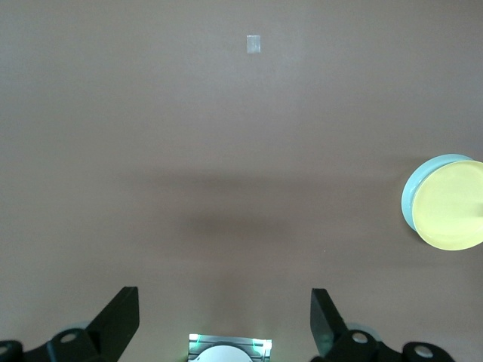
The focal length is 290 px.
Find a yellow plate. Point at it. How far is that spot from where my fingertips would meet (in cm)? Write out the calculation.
Where the fingertips would meet: pixel (225, 294), depth ≈ 16.4 cm
Yellow plate: pixel (448, 197), depth ≈ 59.1 cm
Forward = object depth − fingertip depth = 59.1 − 16.4 = 42.7 cm
Right of the fingertips ≈ 42.8 cm
Down from the fingertips ≈ -3.4 cm
Distance = √(forward² + right² + down²) = √(42.7² + 42.8² + (-3.4)²) = 60.6 cm
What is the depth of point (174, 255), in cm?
63.0
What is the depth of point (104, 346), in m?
0.115
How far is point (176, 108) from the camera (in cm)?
55.3
